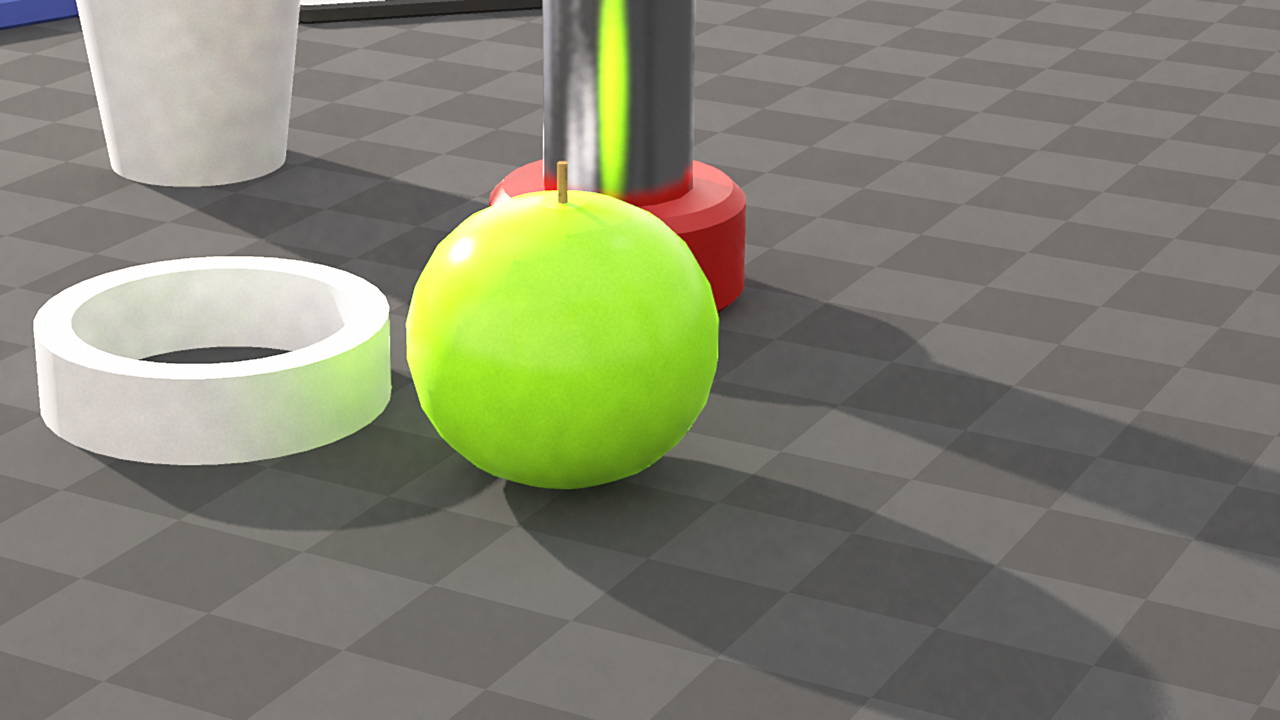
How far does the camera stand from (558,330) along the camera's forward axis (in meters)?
0.609

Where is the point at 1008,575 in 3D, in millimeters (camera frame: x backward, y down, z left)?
(-606, 51, -87)

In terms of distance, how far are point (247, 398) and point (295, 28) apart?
0.870ft

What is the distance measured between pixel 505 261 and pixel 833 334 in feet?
0.543

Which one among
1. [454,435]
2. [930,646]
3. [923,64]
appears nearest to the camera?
[930,646]

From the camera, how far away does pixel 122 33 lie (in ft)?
2.827

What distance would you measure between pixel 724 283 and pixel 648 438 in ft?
0.473

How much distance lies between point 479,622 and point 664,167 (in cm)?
21.2

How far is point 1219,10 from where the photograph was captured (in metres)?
1.136

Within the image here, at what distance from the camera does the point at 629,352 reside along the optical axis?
2.010 ft

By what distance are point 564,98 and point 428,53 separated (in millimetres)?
320

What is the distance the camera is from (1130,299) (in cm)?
78.5

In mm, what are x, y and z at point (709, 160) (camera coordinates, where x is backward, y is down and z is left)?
(-918, -71, -25)

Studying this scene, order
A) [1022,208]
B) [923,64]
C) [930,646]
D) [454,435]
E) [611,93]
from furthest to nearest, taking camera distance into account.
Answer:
[923,64] > [1022,208] > [611,93] > [454,435] > [930,646]

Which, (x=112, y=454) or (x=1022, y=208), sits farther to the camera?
(x=1022, y=208)

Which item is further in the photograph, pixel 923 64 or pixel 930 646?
pixel 923 64

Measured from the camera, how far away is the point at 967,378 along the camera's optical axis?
2.371ft

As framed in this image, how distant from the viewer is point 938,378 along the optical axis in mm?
723

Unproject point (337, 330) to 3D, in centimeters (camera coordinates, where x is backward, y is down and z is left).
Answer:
(-72.3, -0.8, 8.5)

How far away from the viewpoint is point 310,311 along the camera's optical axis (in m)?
0.730

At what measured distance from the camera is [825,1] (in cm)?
114.7

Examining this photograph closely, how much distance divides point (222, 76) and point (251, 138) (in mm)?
27

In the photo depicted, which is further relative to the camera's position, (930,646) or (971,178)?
(971,178)
